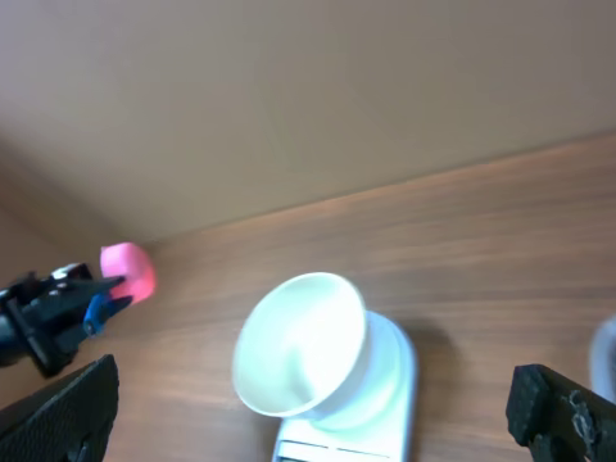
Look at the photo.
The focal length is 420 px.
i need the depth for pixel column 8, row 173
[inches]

37.7 inches

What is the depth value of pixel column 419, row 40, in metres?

0.504 metres

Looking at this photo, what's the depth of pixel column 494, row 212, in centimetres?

53.6 centimetres

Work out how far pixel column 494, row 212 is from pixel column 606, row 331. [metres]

0.244 metres

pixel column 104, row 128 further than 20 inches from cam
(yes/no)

yes

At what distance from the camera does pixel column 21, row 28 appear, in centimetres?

64.6 centimetres

